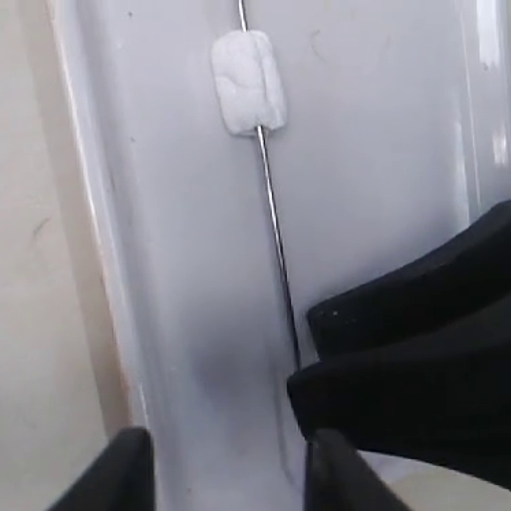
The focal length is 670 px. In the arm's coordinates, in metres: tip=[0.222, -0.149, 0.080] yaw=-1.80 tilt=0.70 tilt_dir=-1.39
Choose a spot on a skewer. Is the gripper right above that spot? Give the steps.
Skewer: at (278, 231)
Going straight down, the gripper lands at: (50, 389)
Offset right in the image ≈ 0.079 m
Offset up in the image ≈ 0.043 m
Image right, in the arm's axes = (cos(yaw), sin(yaw)) = (cos(-1.80), sin(-1.80)) = (-0.227, -0.974)
Image up, in the arm's axes = (-sin(yaw), cos(yaw)) = (0.974, -0.227)
Move = offset right * image right + offset up * image up = 0.079 * (-0.227, -0.974) + 0.043 * (0.974, -0.227) = (0.024, -0.087) m
Target = tip + move = (0.222, -0.149) + (0.024, -0.087) = (0.246, -0.236) m
Length of the move = sqrt(0.024^2 + (-0.087)^2) = 0.090 m
Lined up (within 0.02 m)? 0.090 >= 0.02, so no
